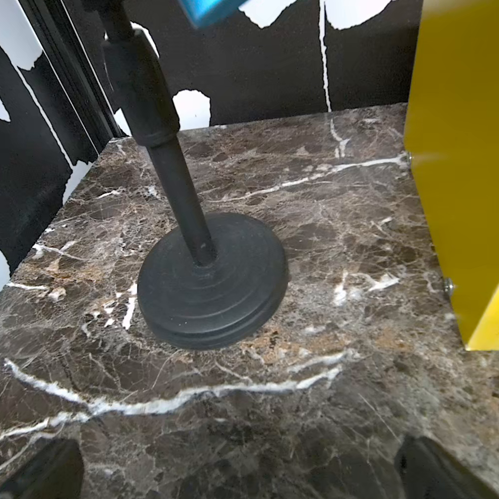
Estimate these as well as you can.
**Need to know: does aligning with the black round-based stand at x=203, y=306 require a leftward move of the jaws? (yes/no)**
yes

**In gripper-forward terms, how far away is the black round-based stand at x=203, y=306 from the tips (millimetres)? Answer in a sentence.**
For the fingertips to be even with the black round-based stand at x=203, y=306, the arm must advance 112 mm.

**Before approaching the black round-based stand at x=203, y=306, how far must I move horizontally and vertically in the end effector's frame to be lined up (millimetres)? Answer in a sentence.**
In the gripper frame, pointing the fingers straight at the black round-based stand at x=203, y=306 calls for a shift of 22 mm to the left and 28 mm down.

